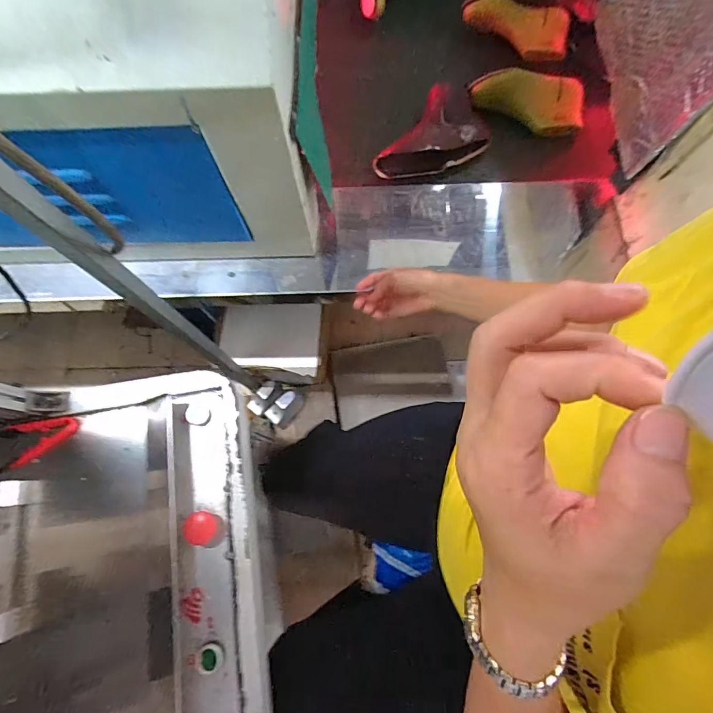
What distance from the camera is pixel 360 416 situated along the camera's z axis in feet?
4.521

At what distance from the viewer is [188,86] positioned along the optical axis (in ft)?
1.461

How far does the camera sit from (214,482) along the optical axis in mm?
538

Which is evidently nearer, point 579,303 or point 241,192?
point 579,303

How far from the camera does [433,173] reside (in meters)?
0.846

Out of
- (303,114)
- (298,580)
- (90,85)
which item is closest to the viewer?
(90,85)

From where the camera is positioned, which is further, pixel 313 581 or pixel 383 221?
pixel 313 581

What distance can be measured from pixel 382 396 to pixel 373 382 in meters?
0.060

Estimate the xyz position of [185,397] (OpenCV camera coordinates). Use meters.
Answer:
(-0.242, 0.058, 0.569)

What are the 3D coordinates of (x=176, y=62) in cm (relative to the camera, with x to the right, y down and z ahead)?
(-19.6, -32.0, 43.5)

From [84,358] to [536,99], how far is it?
1.676 m

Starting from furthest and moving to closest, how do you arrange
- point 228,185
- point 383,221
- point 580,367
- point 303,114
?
point 383,221, point 303,114, point 228,185, point 580,367

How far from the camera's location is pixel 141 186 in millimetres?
581

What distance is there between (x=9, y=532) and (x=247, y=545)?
0.293 metres

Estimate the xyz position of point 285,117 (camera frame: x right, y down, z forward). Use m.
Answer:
(-0.086, -0.286, 0.479)

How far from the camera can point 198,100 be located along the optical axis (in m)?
0.440

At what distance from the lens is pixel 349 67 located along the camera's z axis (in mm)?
1175

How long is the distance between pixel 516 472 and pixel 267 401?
1206 mm

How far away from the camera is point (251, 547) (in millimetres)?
507

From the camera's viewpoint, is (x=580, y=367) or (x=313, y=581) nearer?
(x=580, y=367)

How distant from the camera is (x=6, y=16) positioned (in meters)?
0.402

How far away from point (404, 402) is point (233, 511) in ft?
3.139

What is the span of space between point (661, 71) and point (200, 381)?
86.0cm
